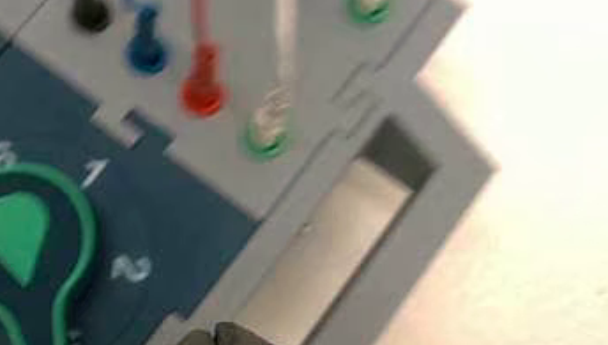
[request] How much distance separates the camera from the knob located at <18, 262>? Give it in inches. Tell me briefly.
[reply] Estimated at 7.5 inches.
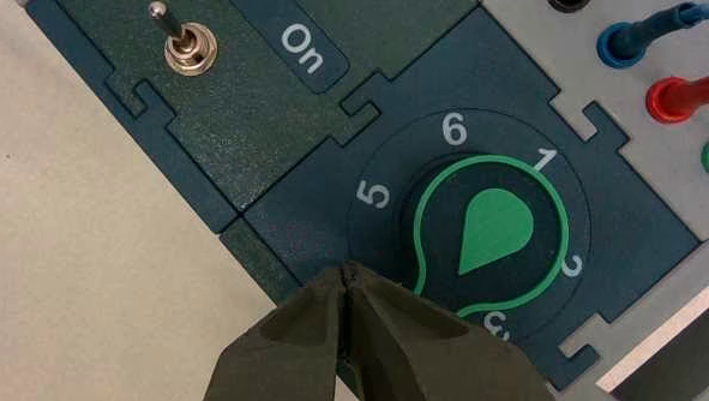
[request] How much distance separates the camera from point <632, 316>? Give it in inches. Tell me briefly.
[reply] Estimated at 6.3 inches.
